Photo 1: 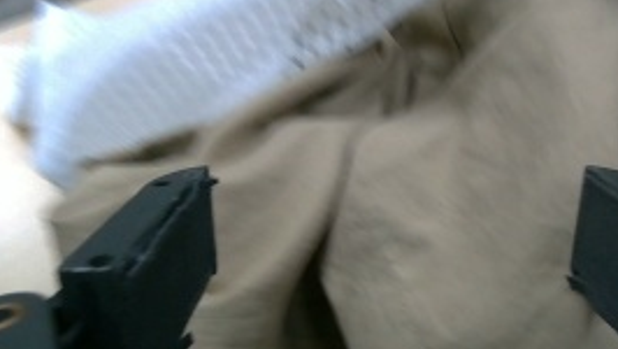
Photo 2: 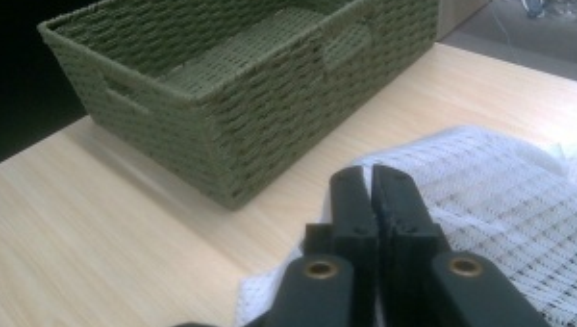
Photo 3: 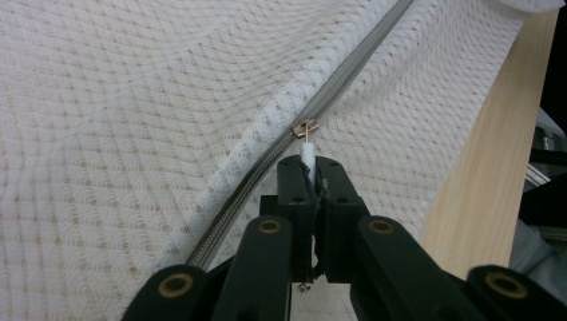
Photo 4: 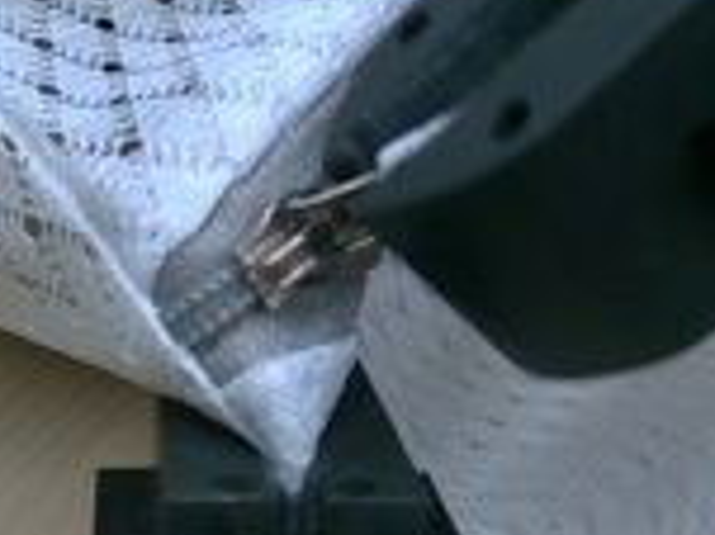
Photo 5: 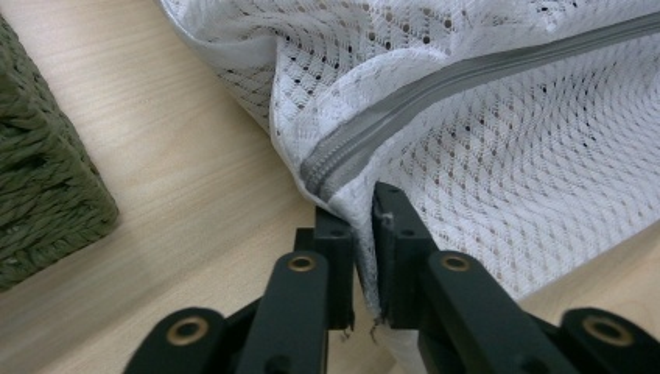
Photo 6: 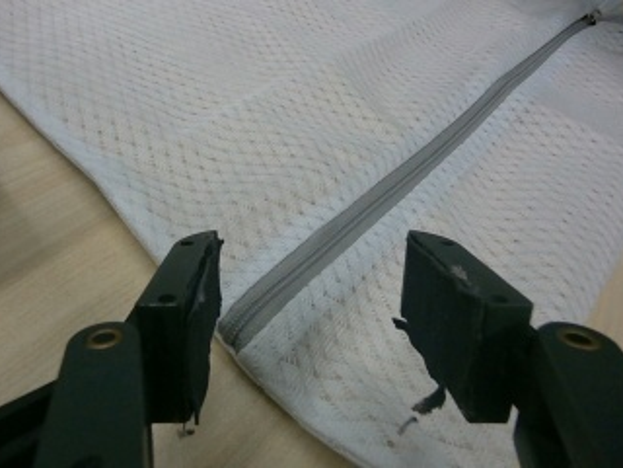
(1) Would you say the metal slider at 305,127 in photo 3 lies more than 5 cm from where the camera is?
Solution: Yes.
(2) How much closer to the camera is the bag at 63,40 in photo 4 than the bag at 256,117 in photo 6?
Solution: 7.1 cm.
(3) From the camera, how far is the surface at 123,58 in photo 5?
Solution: 20.9 cm.
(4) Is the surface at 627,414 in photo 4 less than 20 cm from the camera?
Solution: Yes.
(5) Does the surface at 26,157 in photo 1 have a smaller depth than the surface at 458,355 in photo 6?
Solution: No.
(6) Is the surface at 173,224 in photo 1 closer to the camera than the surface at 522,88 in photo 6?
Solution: Yes.
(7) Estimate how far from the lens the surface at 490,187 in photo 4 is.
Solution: 6.4 cm.
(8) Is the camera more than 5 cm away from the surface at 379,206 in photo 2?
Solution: Yes.
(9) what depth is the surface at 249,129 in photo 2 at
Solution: 35.8 cm.
